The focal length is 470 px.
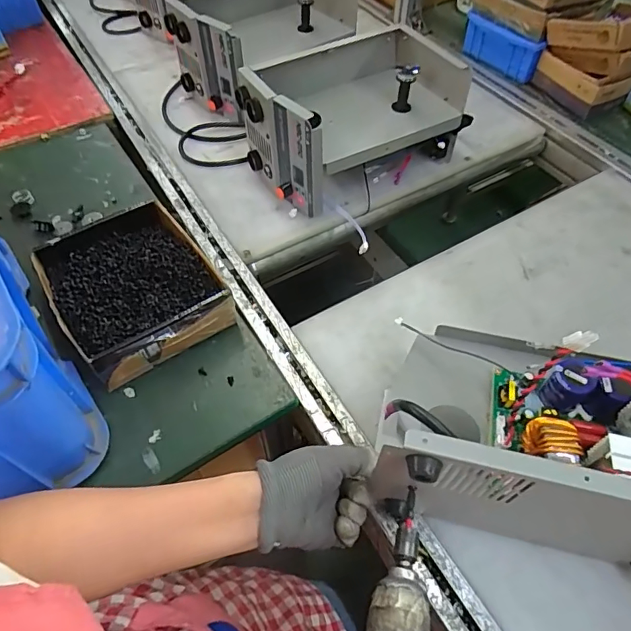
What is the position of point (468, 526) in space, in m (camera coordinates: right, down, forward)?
(0.147, 0.202, 0.451)

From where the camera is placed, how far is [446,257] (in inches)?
25.27

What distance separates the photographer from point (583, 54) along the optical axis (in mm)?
795

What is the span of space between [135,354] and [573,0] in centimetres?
92.5

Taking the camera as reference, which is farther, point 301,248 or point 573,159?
point 573,159

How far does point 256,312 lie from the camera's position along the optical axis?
0.599 m

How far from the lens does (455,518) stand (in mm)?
451

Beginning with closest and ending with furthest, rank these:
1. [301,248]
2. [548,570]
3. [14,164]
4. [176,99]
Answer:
[548,570], [301,248], [14,164], [176,99]

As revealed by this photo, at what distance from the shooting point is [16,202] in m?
0.689

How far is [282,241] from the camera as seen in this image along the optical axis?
26.27 inches

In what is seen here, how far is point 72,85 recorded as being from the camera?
860 millimetres

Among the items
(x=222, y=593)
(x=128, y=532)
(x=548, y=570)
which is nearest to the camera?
(x=128, y=532)

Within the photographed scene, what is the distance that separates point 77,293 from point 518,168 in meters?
1.529

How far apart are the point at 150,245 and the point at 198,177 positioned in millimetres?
209

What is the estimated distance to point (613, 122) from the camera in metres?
0.845

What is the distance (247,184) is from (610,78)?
2.078 feet

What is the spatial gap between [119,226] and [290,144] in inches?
9.77

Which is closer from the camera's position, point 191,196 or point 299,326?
point 299,326

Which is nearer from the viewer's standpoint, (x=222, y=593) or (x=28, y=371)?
(x=28, y=371)

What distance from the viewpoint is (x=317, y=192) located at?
71.6cm

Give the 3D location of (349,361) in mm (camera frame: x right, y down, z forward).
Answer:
(41, 55, 562)

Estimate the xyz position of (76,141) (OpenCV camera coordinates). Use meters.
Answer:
(-0.398, -0.289, 0.783)

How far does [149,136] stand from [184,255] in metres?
0.352
